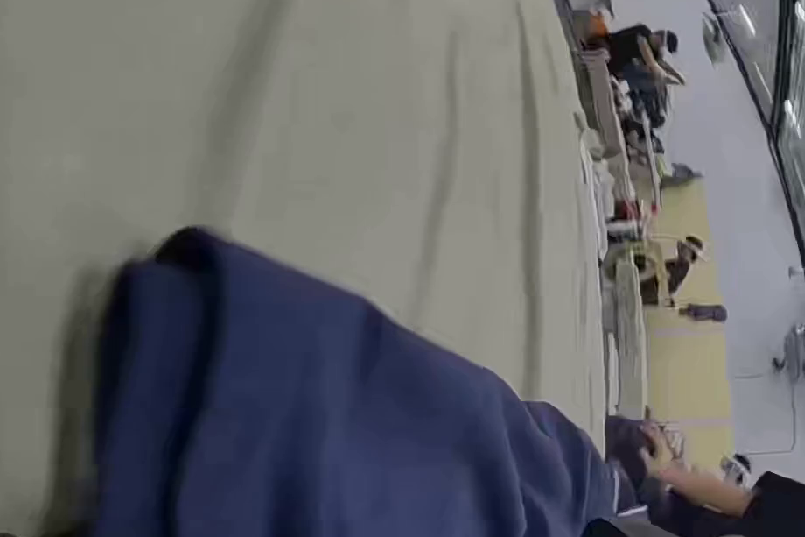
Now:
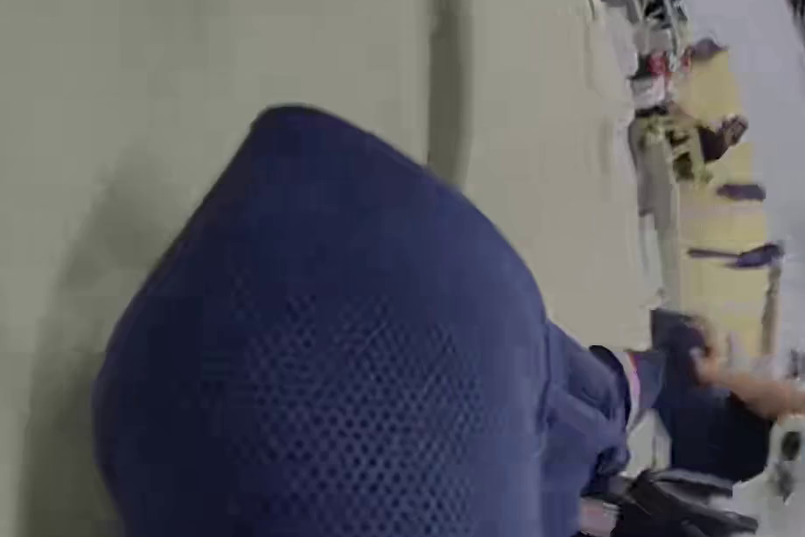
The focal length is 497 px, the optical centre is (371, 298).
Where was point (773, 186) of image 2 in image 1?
[734, 307]
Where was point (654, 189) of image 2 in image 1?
[620, 310]
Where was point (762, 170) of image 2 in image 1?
[726, 293]
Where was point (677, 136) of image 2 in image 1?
[646, 260]
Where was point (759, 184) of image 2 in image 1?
[722, 305]
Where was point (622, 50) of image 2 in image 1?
[605, 197]
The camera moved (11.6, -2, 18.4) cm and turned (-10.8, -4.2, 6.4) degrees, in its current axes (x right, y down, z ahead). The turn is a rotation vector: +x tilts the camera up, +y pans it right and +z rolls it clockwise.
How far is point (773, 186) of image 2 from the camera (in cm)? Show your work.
Match in image 1: (734, 307)
Lens distortion: too large to triangulate
Depth by eye ≈ 415.1 cm
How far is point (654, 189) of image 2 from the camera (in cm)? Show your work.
Match in image 1: (620, 310)
Lens distortion: too large to triangulate
Depth by eye ≈ 268.1 cm
